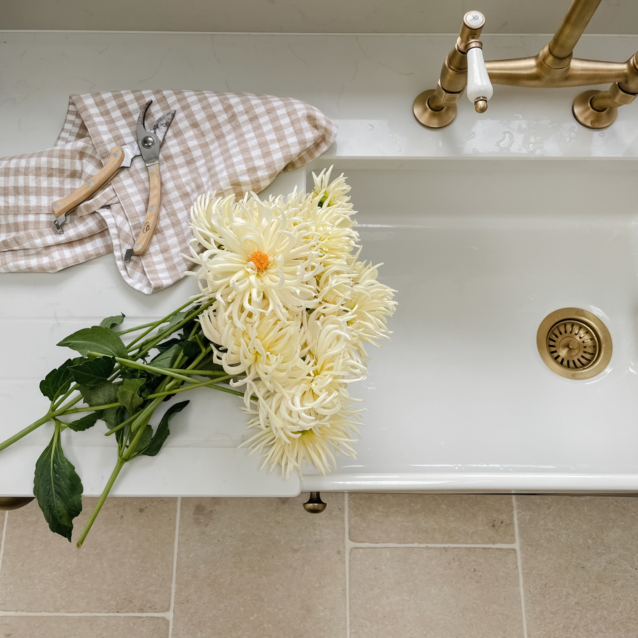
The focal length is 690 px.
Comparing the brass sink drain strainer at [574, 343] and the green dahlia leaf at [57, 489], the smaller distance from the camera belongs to the green dahlia leaf.
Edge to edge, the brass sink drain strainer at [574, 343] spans 11.2 cm.
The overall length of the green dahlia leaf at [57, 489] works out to 13.3 cm.
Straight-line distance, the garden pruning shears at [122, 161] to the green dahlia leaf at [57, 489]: 42.2 cm.
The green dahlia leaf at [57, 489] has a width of 5.7 cm.
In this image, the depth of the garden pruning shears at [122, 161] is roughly 91.0 cm.
